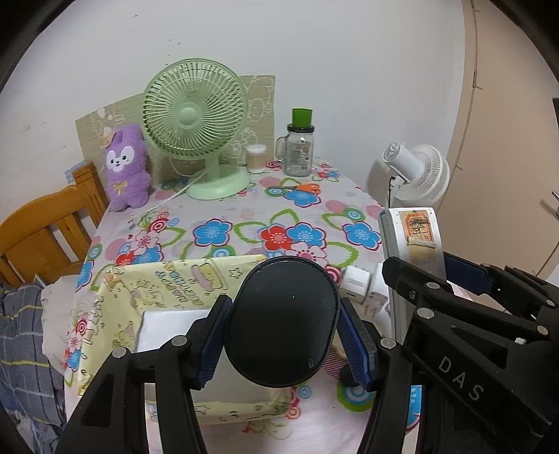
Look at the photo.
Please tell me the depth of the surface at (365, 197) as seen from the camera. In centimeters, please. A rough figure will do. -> Its depth is about 51 centimeters.
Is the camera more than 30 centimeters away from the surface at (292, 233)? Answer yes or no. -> yes
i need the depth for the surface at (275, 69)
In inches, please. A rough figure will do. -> 18 inches from the camera.
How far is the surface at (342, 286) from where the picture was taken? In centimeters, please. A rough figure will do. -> Estimated at 28 centimeters.
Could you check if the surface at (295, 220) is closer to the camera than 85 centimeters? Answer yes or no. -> yes
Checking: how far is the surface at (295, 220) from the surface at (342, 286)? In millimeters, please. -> 189 millimeters or so.
